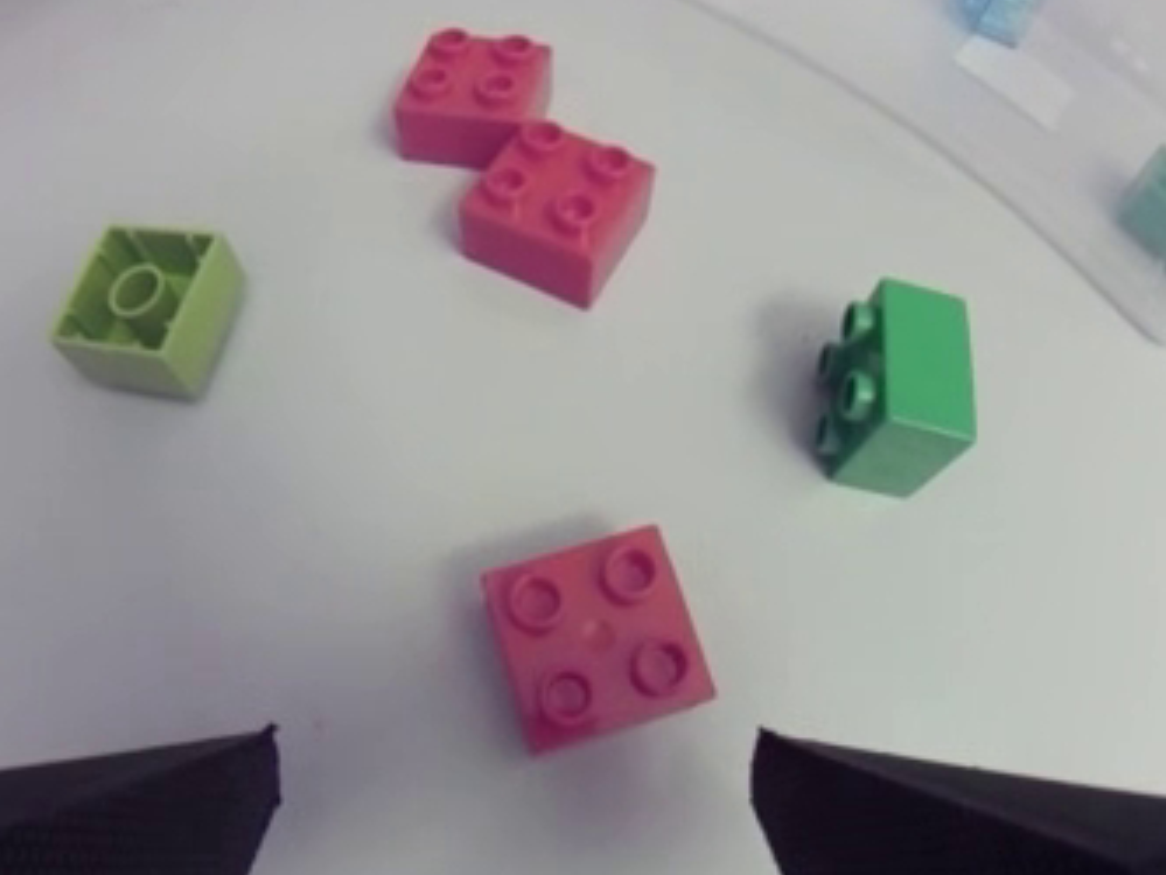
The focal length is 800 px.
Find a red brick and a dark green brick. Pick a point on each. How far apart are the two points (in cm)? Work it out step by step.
Red brick: at (593, 642), depth ≈ 12.9 cm
Dark green brick: at (901, 386), depth ≈ 12.8 cm
Offset in the image plane ≈ 7.1 cm
Depth offset = 12.9 - 12.8 = 0.1 cm
Straight-line distance = √(offset in the image plane² + depth offset²) = √(7.1² + 0.1²) = 7.1 cm
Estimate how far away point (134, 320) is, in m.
0.147
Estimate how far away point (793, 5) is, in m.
0.202
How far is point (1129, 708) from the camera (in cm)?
14.1
